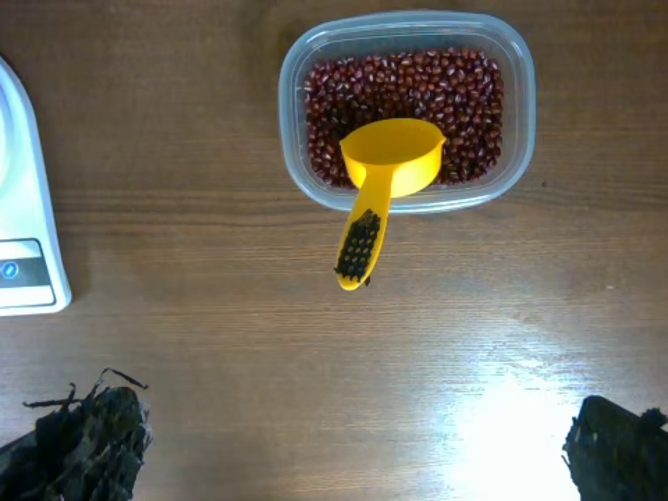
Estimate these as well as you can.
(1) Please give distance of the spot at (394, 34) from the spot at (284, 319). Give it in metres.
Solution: Roughly 0.232 m
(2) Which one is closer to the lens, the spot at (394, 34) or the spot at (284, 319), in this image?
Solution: The spot at (394, 34)
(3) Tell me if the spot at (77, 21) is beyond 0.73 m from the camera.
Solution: No
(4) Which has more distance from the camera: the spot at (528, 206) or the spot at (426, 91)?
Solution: The spot at (528, 206)
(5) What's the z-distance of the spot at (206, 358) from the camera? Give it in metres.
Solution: Roughly 0.391 m
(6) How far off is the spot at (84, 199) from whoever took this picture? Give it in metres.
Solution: Roughly 0.373 m
